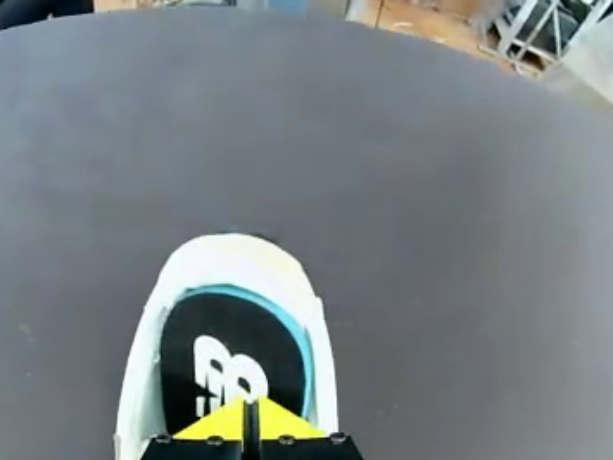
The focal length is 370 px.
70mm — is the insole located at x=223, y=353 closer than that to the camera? no
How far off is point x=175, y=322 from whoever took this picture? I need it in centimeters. 12.0cm
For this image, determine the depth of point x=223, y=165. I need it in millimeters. 257mm
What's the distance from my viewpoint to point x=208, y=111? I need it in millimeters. 274mm
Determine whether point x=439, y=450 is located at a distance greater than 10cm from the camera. yes
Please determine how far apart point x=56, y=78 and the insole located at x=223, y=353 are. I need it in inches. 13.0in
